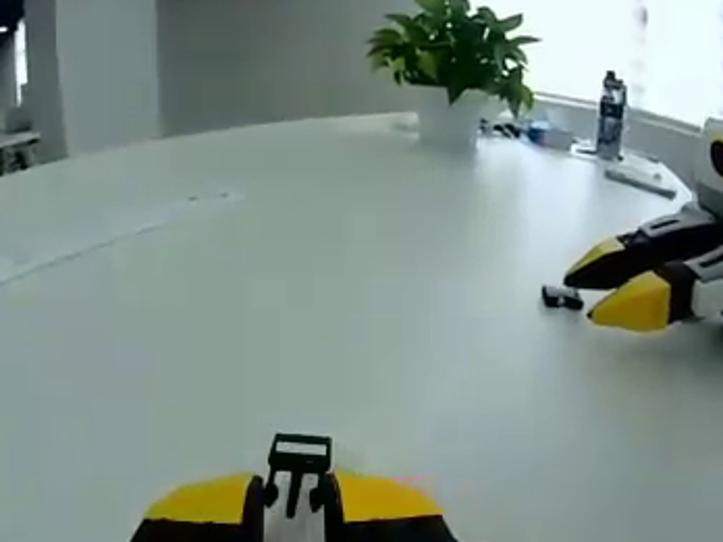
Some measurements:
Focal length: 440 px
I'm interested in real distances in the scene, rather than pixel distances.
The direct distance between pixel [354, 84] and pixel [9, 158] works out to 235 centimeters.
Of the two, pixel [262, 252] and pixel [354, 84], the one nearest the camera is pixel [262, 252].
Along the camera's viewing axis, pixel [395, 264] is 33 centimeters out.
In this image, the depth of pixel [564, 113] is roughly 192 centimeters.
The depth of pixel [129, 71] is 241 centimeters.
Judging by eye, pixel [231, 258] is 33 centimeters from the camera.
